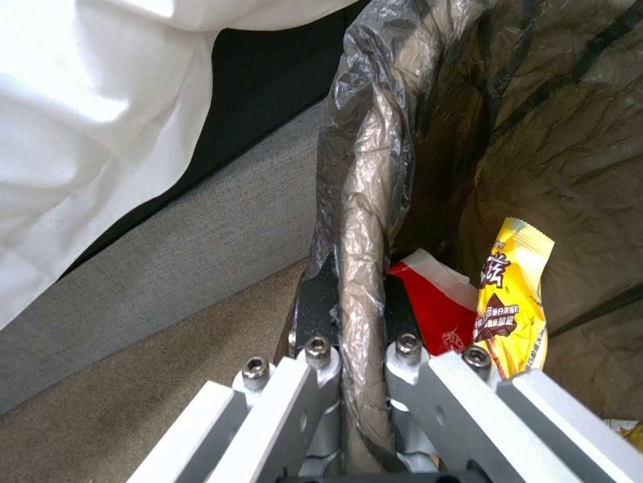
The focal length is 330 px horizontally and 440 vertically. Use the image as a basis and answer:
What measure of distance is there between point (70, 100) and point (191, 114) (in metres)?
0.076

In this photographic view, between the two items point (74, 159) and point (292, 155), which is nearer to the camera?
point (74, 159)

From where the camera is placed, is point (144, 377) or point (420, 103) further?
point (144, 377)

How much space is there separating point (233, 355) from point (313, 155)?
266 millimetres

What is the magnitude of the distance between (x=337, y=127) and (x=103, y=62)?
0.480 feet

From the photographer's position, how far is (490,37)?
0.483ft

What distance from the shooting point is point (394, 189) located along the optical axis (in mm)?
112

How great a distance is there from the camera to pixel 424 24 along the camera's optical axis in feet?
0.400

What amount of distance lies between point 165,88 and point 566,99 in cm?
23.8

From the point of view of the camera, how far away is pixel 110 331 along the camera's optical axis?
0.483 metres

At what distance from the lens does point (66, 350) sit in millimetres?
468

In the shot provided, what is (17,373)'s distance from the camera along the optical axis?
0.457m

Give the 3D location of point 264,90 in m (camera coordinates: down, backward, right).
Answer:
(-0.127, -0.362, -0.061)

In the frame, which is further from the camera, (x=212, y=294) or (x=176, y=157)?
(x=212, y=294)

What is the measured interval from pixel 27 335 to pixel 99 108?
14.64 inches

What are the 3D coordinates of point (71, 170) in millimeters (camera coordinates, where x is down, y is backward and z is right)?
(-33, -199, -153)

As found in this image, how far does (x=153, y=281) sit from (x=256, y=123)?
0.227 metres

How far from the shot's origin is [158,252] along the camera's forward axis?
0.427m

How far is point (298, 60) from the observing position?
0.364 meters

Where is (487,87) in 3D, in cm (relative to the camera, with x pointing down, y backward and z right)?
(-6.1, -16.9, 8.7)

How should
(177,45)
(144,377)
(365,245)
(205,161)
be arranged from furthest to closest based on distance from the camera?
(144,377), (205,161), (177,45), (365,245)

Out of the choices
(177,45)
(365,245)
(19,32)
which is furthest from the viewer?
(177,45)

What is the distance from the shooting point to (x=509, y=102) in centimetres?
17.6
